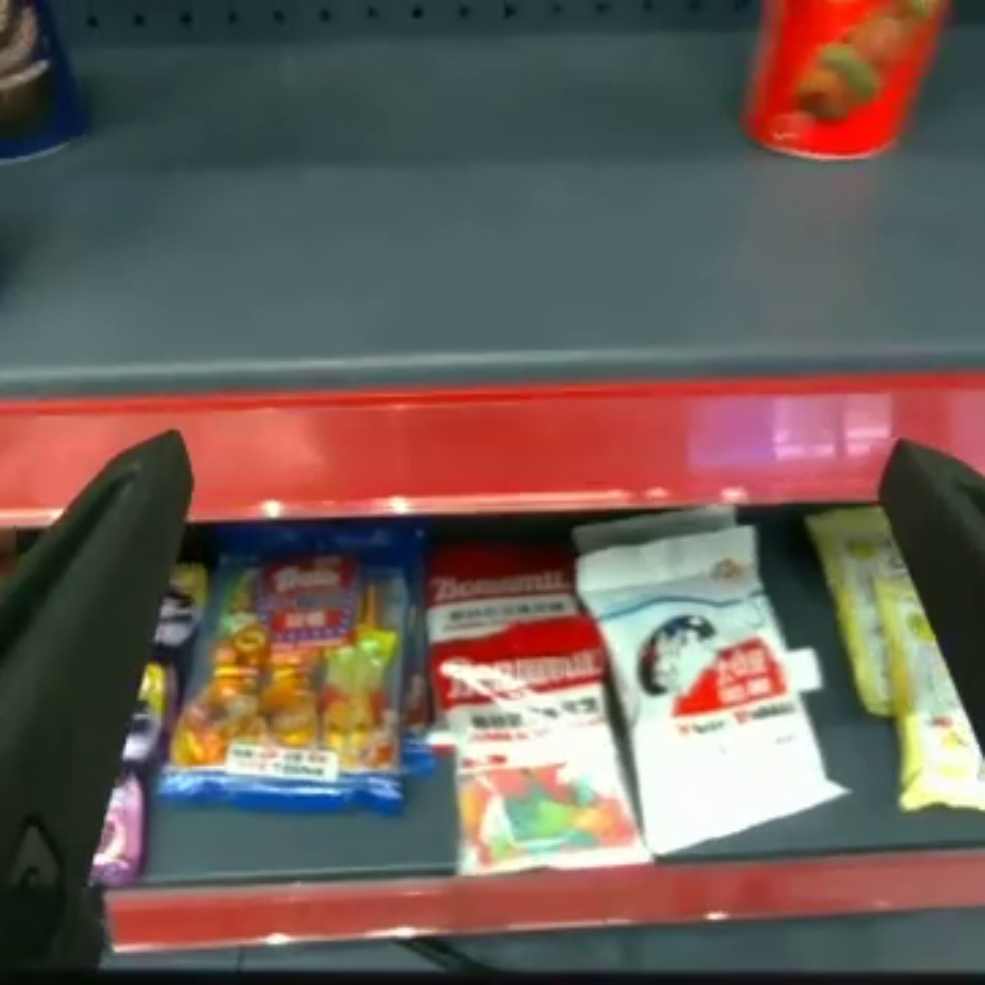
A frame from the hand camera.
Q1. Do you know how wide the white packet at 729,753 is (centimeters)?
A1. 12.2 centimeters.

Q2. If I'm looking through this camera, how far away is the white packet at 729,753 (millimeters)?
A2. 600 millimeters.

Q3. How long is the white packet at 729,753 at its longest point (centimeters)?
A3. 20.0 centimeters.

